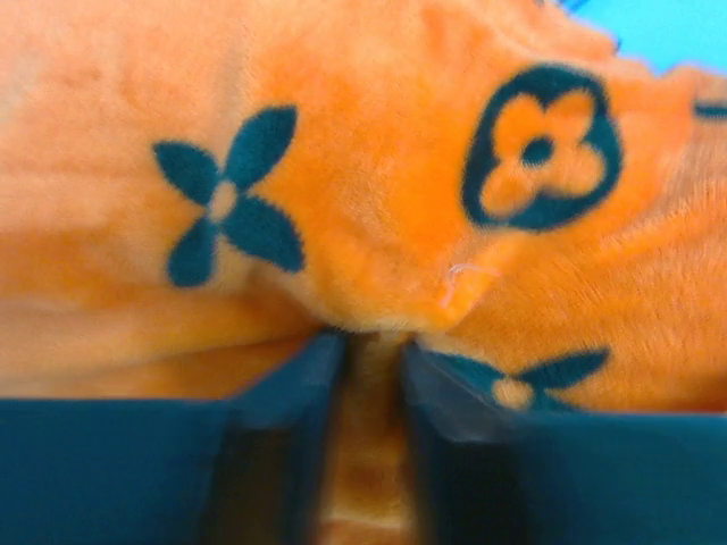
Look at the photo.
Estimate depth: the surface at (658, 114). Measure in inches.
About 5.4 in.
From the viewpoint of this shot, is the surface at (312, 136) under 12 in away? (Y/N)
Y.
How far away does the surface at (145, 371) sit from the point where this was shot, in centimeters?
About 13.0 cm.
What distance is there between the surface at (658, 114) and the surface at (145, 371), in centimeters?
About 17.6 cm.
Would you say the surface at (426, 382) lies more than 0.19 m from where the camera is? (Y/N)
N.
